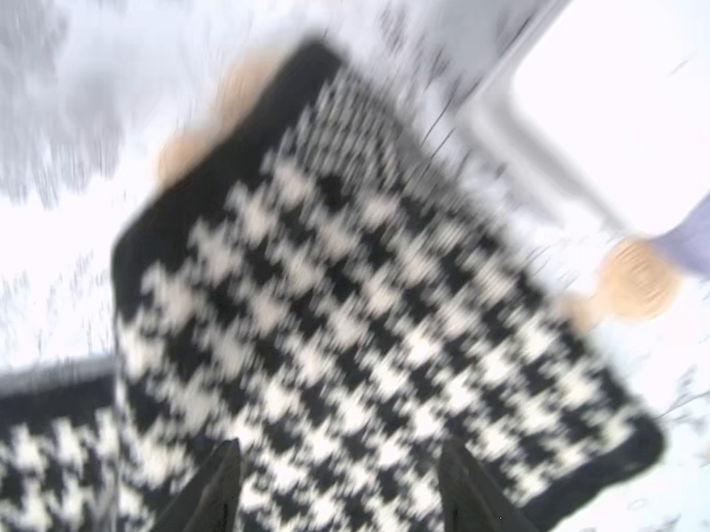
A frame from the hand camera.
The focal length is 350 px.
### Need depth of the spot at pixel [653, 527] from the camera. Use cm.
about 18.7 centimetres

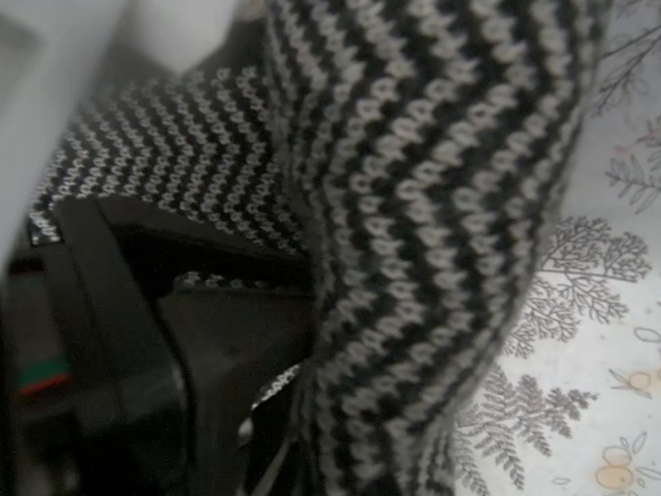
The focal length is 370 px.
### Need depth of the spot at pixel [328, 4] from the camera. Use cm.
about 6.2 centimetres

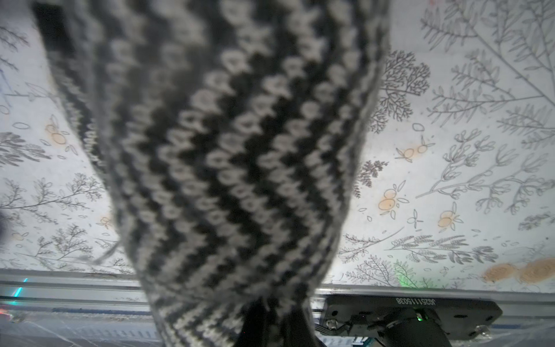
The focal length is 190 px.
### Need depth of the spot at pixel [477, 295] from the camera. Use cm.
about 22.3 centimetres

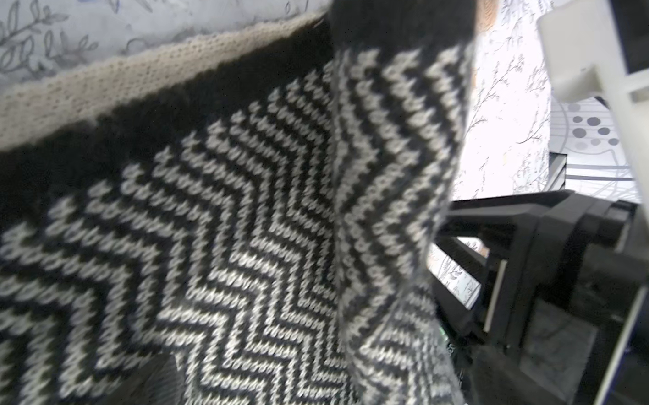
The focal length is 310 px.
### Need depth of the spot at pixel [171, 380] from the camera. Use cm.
about 10.0 centimetres

